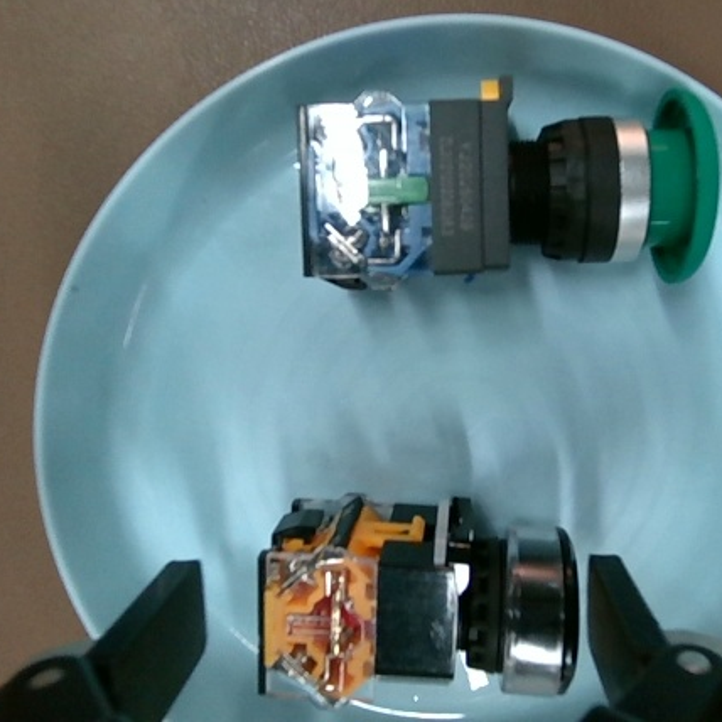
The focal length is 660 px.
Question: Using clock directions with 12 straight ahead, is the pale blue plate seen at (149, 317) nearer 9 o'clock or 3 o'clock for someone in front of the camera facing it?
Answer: 3 o'clock

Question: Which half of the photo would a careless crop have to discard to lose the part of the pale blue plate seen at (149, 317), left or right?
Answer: left

